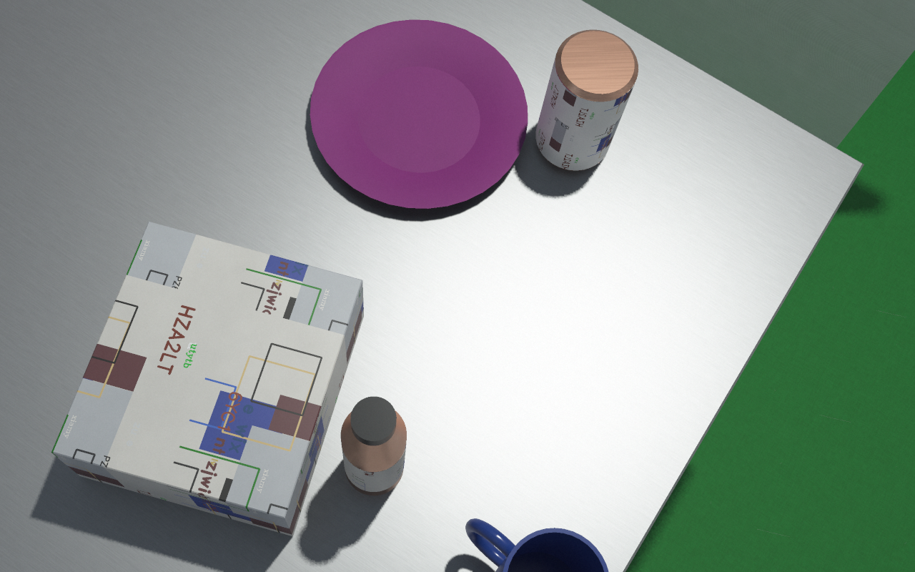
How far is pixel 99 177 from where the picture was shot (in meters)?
0.907

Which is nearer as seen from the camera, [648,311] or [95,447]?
[95,447]

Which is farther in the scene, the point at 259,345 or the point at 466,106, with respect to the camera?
the point at 466,106

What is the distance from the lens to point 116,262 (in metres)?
0.879

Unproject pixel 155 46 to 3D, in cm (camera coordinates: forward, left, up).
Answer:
(95.9, 27.0, 21.4)

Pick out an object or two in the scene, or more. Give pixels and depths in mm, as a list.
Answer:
- bottle (374, 446): 711 mm
- box (214, 378): 767 mm

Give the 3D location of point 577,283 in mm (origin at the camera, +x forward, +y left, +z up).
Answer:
(900, -100, 2)

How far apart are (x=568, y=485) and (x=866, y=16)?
0.788m

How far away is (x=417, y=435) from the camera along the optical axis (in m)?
0.842

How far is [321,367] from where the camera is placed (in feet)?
2.543

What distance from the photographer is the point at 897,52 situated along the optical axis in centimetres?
132.2

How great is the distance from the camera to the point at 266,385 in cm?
76.7

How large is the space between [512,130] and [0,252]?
43.8 centimetres

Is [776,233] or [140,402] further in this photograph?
[776,233]

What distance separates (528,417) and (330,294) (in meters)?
0.189

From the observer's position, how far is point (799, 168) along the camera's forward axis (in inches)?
37.67

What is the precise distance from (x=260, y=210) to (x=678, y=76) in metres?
0.398

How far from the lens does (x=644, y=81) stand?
98.0 centimetres
